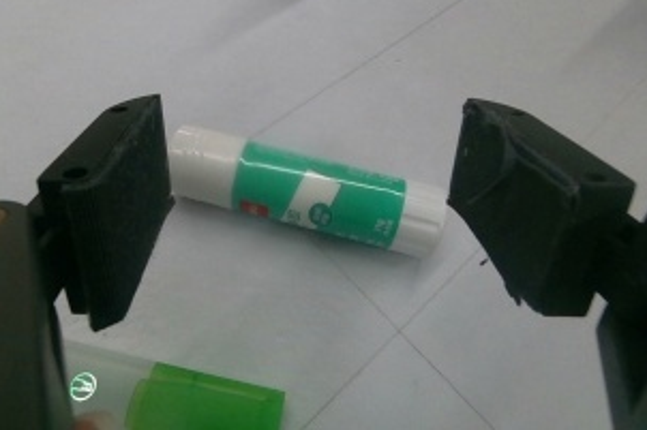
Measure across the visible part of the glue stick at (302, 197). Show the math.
Actual span ≈ 2.2 cm
Endpoints: (296, 223), (312, 159)
Apparent span = sqrt((312 - 296)^2 + (223 - 159)^2) = 66 px
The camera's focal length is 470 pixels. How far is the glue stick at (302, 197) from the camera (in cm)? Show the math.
Distance = focal length * actual span / apparent span = 470 * 2.2 / 66 = 15.7 cm
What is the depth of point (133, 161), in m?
0.091
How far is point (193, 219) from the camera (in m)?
0.173
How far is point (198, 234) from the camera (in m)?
0.169
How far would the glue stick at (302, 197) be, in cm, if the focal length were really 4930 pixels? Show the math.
Distance = focal length * actual span / apparent span = 4930 * 2.2 / 66 = 164.3 cm
